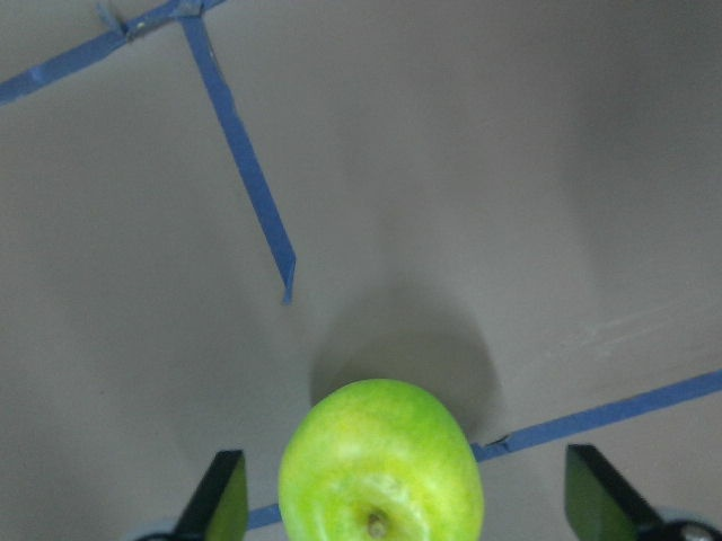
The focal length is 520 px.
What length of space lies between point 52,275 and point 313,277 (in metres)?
0.129

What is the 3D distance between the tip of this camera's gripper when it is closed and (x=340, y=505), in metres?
0.053

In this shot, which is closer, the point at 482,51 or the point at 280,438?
the point at 482,51

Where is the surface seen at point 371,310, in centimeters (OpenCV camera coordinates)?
(0.4, 1.9, 24.3)

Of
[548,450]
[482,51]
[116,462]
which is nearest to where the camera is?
[482,51]

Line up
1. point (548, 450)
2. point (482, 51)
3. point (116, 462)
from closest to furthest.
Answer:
point (482, 51) → point (548, 450) → point (116, 462)

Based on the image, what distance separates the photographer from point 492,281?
0.772 feet

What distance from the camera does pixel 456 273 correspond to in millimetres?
236

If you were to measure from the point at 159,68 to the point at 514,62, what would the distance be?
0.154m

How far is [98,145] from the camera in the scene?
24.2 cm

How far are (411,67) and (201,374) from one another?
173 mm

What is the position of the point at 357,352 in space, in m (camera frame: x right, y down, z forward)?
(-0.003, 0.038, 0.247)

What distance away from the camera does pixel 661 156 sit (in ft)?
0.720

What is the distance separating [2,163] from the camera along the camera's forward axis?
0.811 feet

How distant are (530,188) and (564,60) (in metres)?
0.054

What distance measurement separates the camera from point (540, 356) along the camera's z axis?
0.239 m

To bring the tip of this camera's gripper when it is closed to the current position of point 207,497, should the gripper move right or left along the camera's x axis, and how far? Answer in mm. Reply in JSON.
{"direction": "left", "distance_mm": 47}

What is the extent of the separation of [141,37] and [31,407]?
192 millimetres

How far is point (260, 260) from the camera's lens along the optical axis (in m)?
0.244

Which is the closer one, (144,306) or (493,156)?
(493,156)

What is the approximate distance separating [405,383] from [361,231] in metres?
0.070

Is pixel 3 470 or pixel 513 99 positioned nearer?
pixel 513 99

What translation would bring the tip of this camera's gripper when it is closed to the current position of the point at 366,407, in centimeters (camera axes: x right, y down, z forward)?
(-1.1, -0.4, 4.6)

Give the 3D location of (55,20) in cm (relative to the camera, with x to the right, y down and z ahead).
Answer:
(-13.8, -11.2, 23.4)

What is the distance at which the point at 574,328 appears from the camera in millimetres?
235

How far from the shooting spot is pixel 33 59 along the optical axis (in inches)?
9.36

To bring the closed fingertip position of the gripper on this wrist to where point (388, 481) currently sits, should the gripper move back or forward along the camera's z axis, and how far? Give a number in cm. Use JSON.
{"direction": "forward", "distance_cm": 3.4}
